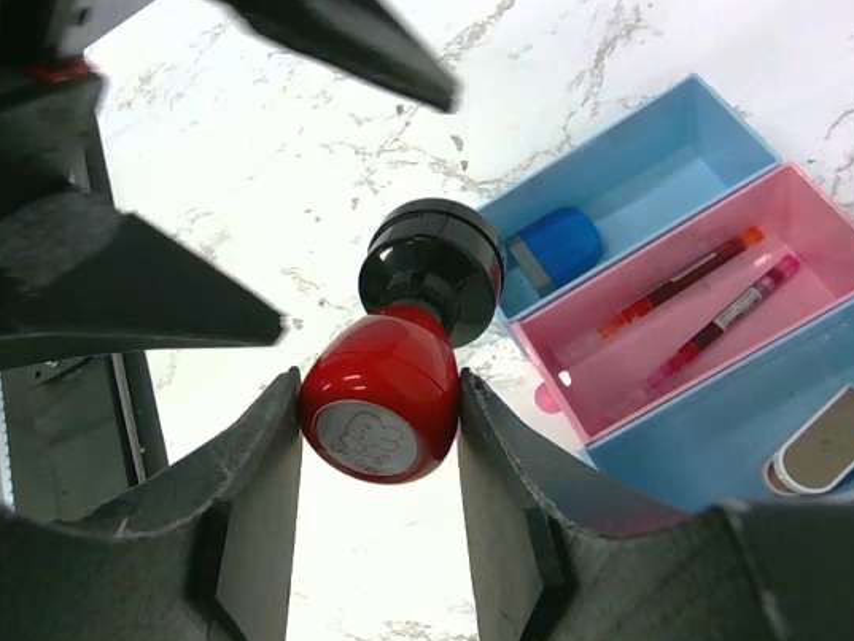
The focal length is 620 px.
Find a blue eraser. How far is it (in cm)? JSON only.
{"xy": [557, 247], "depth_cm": 39.6}
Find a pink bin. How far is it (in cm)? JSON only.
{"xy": [800, 223], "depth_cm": 34.3}
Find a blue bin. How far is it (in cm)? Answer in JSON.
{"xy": [698, 452], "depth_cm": 35.4}
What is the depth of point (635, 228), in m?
0.404
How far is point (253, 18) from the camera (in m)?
0.111
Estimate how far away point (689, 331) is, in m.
0.374
